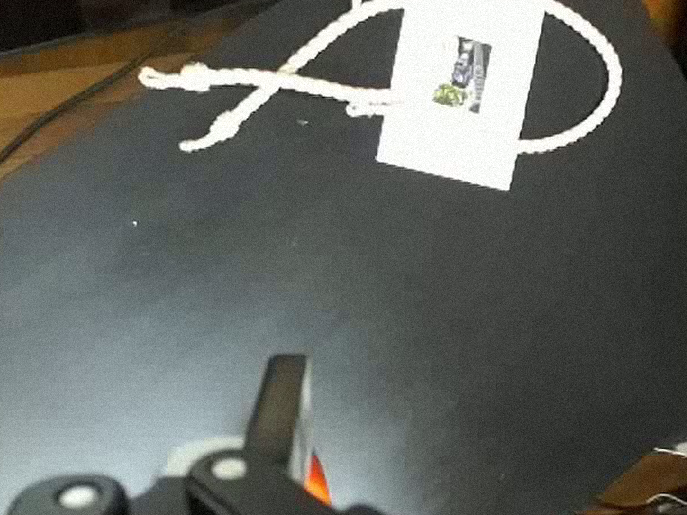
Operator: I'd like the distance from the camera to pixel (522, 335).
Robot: About 78.4 cm
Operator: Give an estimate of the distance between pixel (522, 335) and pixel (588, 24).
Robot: About 30.0 cm
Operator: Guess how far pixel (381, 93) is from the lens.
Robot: About 75.5 cm
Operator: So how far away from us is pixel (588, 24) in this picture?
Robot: About 79.2 cm
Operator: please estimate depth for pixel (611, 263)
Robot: About 80.1 cm
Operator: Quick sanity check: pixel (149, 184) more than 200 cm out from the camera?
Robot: Nope
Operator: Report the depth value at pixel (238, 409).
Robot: About 73.1 cm
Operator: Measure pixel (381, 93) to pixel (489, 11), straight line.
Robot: About 12.8 cm
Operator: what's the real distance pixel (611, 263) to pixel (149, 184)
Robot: About 43.6 cm
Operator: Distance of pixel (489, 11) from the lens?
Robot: About 77.4 cm
